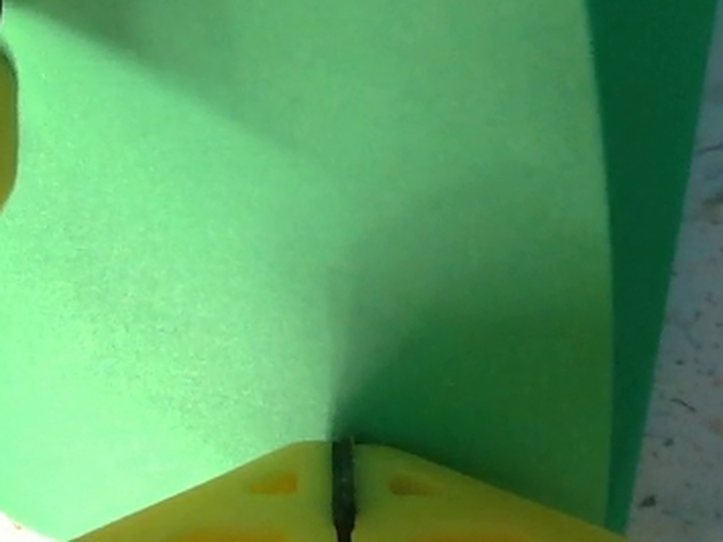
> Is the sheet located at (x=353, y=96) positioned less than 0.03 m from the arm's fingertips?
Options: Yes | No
No
